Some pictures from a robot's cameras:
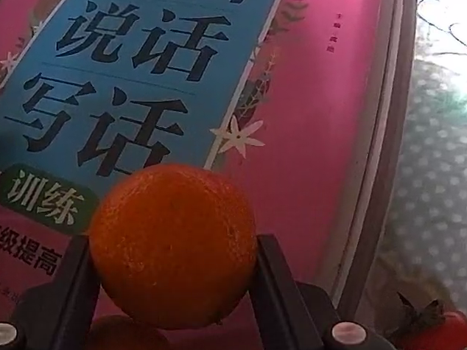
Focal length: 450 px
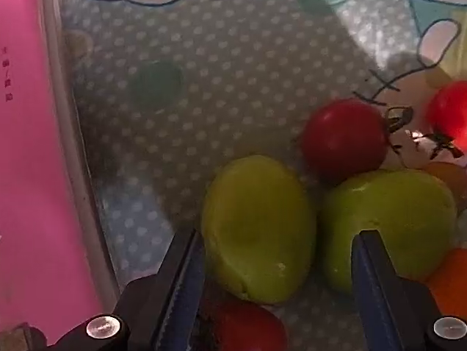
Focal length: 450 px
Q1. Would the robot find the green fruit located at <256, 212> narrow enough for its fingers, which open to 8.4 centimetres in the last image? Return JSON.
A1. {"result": true}

